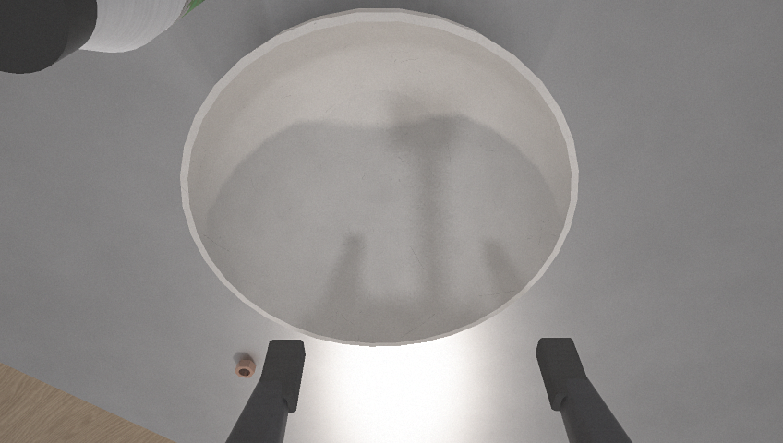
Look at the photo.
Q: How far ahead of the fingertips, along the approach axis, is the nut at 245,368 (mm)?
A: 142
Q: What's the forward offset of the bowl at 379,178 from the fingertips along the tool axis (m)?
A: 0.150
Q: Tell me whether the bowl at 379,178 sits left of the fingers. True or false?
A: true
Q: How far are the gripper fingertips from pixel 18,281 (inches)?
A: 12.4
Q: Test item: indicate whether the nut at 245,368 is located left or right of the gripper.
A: left
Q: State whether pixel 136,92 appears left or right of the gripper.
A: left
